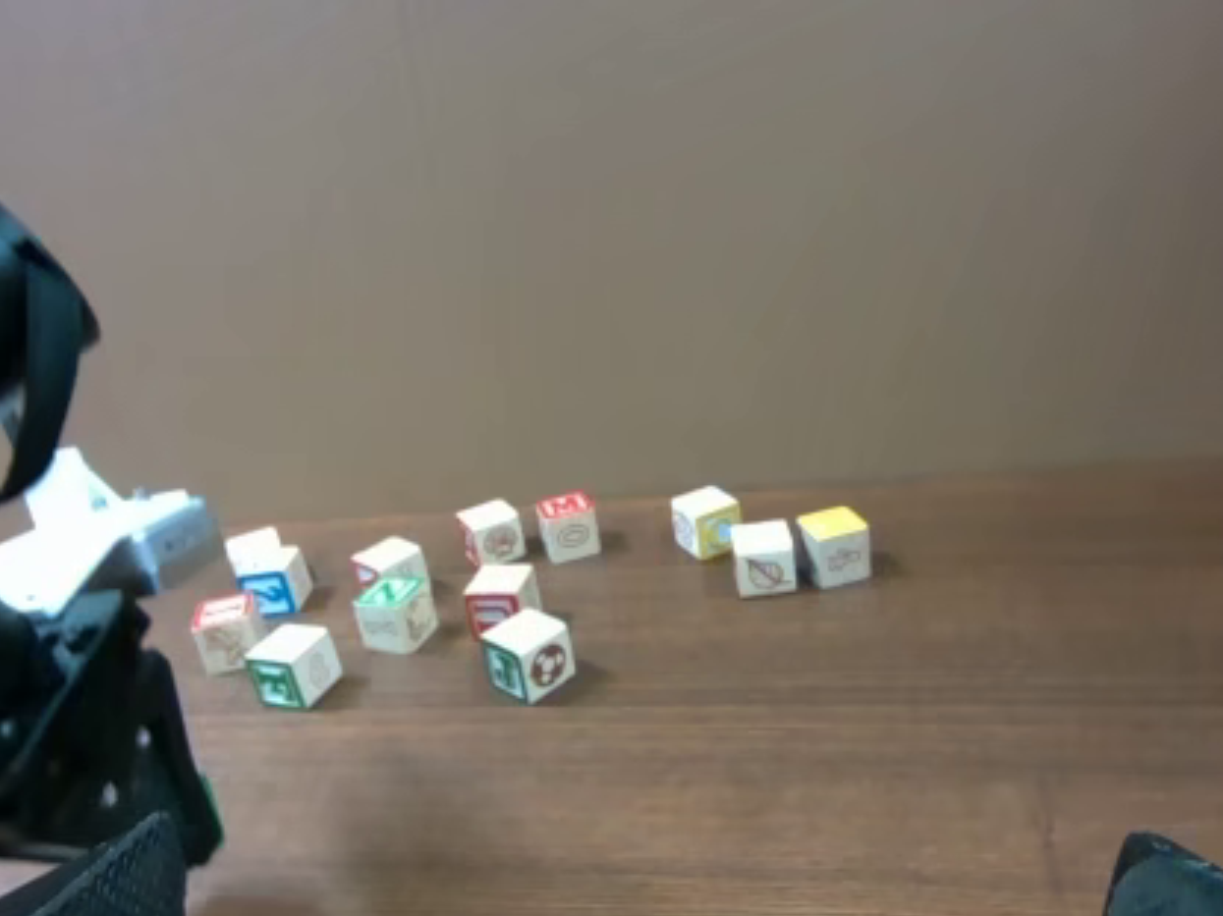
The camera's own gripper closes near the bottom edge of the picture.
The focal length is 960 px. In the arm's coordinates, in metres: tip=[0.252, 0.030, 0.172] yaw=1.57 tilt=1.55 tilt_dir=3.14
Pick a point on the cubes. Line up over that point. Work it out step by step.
Cubes: at (396, 608)
Spot straight below the gripper: below the picture
Offset right in the picture ≈ -0.151 m
Offset up in the picture ≈ 0.356 m
Picture right, in the arm's axes = (cos(yaw), sin(yaw)) = (cos(1.57), sin(1.57)) = (0.001, 1.000)
Picture up, in the arm's axes = (-sin(yaw), cos(yaw)) = (-1.000, 0.001)
Move = offset right * picture right + offset up * picture up = -0.151 * (0.001, 1.000) + 0.356 * (-1.000, 0.001) = (-0.356, -0.151) m
Goal = tip + move = (0.252, 0.030) + (-0.356, -0.151) = (-0.104, -0.121) m
Length of the move = sqrt((-0.356)^2 + (-0.151)^2) = 0.387 m
Lined up before moving (within 0.02 m)? 0.387 >= 0.02, so no
